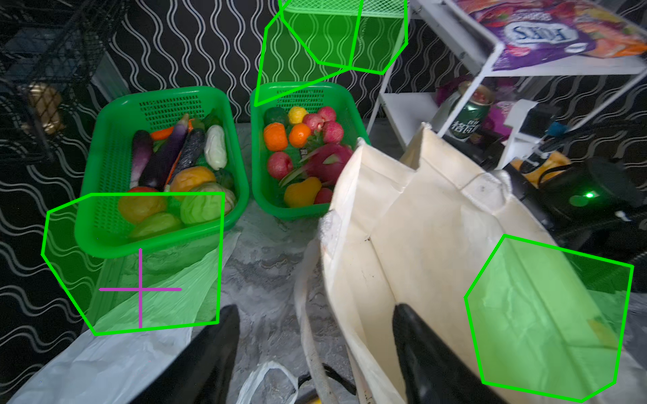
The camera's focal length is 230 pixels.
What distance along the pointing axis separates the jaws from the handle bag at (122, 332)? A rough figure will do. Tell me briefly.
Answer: Approximately 11 cm.
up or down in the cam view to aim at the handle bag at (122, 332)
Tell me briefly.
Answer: Head down to aim at the handle bag at (122, 332).
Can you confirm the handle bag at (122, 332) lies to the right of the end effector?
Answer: No
